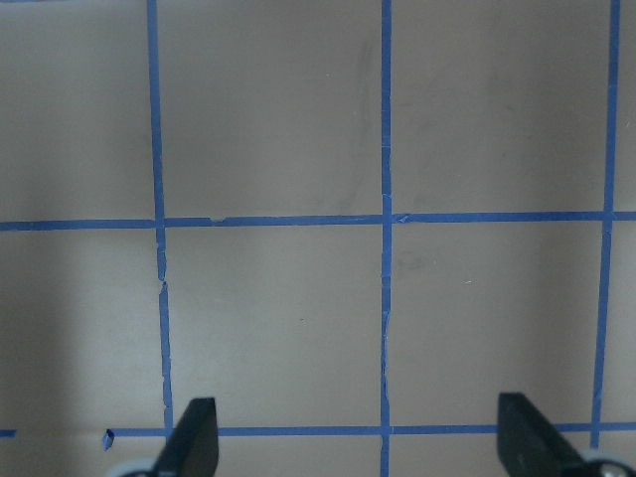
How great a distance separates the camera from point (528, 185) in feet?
1.59

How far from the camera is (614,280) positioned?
1.624 ft

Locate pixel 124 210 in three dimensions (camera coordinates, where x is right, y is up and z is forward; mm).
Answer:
(-208, 32, 492)

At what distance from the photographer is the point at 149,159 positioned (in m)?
0.49

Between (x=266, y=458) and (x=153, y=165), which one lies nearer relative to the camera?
(x=153, y=165)

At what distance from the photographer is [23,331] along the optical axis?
1.664ft

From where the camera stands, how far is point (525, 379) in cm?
50.8

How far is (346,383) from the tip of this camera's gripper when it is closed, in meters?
0.36

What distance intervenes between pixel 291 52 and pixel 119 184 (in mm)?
227

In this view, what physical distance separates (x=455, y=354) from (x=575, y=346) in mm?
132

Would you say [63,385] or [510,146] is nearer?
[510,146]

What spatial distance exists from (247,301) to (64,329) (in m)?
0.21

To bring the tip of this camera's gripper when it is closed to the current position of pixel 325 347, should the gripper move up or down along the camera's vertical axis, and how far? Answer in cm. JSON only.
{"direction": "down", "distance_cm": 6.0}

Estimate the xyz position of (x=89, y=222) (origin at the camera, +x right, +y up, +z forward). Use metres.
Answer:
(-0.246, 0.019, 0.493)

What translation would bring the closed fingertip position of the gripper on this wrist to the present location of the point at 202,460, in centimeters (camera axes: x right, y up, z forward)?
(-4.5, -0.4, -3.2)

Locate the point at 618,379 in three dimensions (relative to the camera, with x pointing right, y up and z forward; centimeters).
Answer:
(33.0, -15.3, 50.7)

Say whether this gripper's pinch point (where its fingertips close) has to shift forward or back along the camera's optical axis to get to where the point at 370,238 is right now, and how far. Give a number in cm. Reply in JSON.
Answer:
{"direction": "forward", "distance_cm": 33.2}

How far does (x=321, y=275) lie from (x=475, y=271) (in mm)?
165

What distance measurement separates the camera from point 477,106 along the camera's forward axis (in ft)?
1.56

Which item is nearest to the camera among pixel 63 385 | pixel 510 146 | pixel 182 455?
pixel 182 455

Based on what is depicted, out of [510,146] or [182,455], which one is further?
[510,146]

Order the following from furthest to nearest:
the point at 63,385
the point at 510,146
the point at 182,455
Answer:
the point at 63,385 > the point at 510,146 > the point at 182,455

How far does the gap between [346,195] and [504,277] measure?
0.19 meters

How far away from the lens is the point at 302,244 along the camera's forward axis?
494mm

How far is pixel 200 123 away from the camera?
48.2 centimetres

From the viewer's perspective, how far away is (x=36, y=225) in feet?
1.62

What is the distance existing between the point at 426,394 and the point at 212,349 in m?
0.24
